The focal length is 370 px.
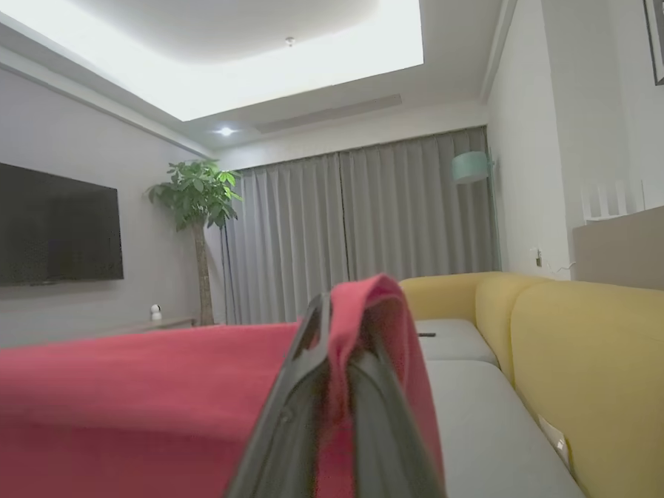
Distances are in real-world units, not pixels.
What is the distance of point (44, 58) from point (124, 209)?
112.4 cm

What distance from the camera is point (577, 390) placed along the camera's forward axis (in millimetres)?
744

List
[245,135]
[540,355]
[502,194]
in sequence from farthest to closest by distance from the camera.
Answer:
[245,135], [502,194], [540,355]

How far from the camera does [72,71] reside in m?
2.613

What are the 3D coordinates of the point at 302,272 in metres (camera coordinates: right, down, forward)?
(-0.331, 0.267, 4.069)

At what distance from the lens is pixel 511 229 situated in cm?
284.9

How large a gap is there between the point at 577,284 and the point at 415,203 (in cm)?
271.1

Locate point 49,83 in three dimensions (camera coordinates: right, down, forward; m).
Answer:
(-1.930, -1.128, 2.507)

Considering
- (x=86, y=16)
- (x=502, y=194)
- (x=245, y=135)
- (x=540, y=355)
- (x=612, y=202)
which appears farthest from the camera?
(x=245, y=135)

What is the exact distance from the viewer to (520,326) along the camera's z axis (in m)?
1.313

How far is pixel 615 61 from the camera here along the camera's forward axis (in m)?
1.625

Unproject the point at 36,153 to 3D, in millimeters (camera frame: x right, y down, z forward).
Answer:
(-1939, -628, 2393)

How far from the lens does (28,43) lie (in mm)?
2288

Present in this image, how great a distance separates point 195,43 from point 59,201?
1.463 meters

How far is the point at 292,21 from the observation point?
2.568 meters

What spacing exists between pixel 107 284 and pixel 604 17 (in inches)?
132.95

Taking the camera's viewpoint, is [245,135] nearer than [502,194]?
No

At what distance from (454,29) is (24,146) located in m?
2.976

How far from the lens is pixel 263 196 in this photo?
4.255 metres

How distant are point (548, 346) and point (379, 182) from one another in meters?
3.105

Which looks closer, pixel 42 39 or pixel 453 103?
pixel 42 39

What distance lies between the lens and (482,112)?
11.849 feet

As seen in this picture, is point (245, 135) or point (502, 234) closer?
point (502, 234)
